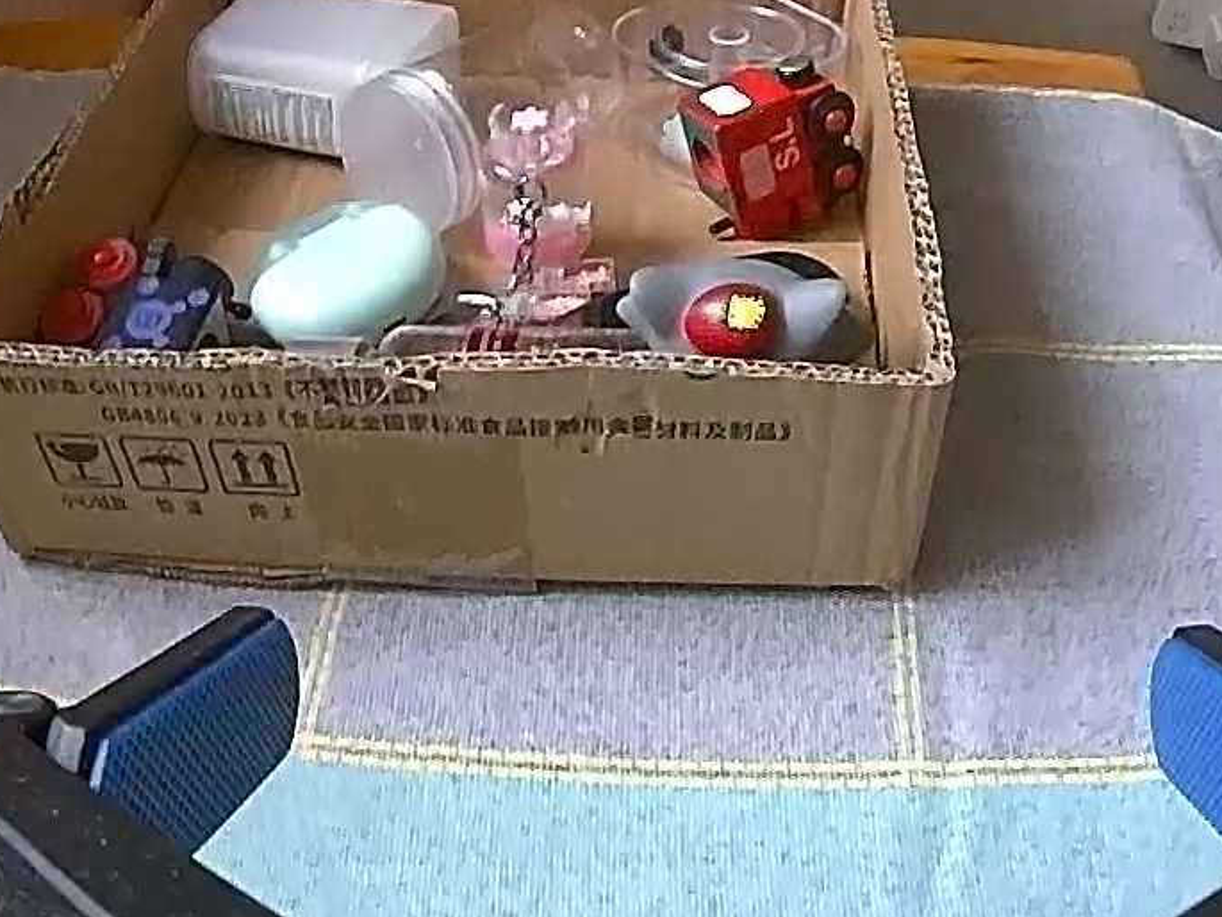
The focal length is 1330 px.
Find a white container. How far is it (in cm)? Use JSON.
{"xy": [313, 72], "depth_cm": 43.3}
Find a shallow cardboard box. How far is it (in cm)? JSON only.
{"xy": [455, 464], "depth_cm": 30.6}
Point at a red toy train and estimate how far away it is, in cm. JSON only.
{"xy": [776, 147], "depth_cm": 40.7}
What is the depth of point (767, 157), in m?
0.407
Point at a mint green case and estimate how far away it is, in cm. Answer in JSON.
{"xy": [343, 272], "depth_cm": 37.0}
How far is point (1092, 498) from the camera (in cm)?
37.2
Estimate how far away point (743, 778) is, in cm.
30.1
